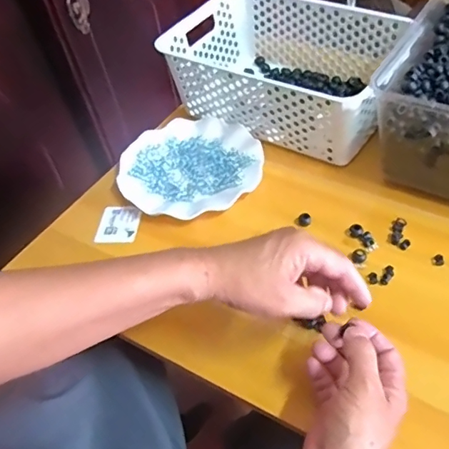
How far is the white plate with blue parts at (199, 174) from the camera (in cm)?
64.7
